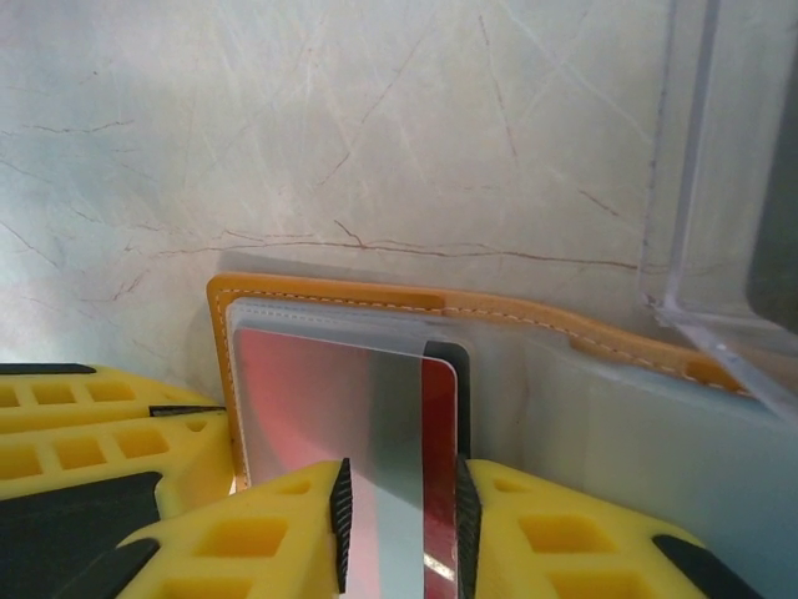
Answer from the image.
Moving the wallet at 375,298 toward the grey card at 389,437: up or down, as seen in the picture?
down

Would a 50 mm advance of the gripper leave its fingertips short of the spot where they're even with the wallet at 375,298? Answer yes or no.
no

